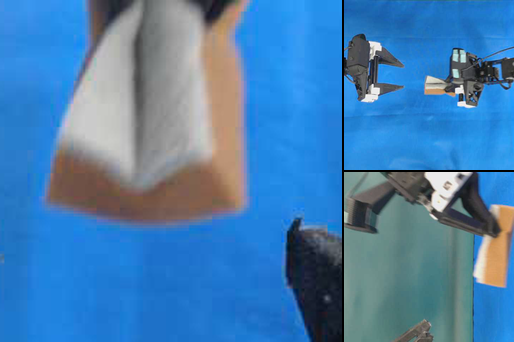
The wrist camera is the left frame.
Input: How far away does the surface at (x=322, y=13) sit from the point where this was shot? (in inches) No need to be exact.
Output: 16 inches.
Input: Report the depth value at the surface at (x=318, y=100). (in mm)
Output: 389 millimeters.
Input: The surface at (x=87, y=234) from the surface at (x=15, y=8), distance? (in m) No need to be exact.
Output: 0.11 meters.
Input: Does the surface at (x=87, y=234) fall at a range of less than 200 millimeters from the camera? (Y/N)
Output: N.
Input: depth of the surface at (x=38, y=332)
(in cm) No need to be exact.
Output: 32 centimeters.
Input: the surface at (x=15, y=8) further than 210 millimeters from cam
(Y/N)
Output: Y.
